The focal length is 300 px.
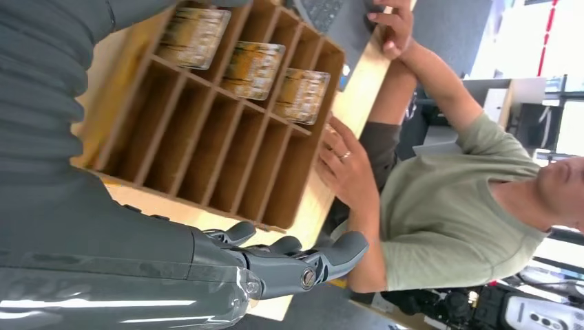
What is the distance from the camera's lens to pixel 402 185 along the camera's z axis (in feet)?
2.810

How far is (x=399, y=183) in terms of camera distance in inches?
33.99

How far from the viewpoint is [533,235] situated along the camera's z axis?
0.650 m
